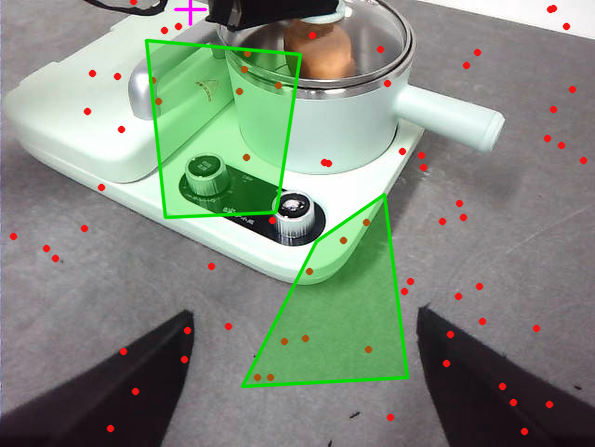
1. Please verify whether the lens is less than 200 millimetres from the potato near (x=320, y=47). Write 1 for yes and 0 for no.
0
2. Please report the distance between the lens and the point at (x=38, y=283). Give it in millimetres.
367
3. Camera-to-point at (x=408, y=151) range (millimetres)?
390
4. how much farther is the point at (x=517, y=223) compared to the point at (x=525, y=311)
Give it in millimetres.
56
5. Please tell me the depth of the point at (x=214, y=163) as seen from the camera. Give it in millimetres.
348
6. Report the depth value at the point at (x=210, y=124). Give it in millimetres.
410
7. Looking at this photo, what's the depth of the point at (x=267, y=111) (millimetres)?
330
